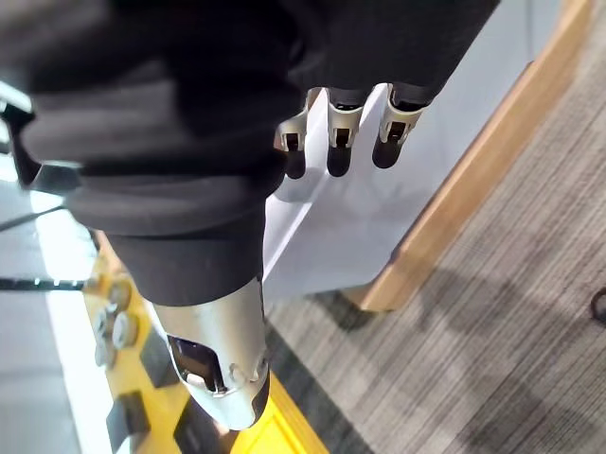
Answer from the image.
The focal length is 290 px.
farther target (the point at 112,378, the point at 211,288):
point at 112,378
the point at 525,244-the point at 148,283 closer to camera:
point at 148,283
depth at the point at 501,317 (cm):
50.2
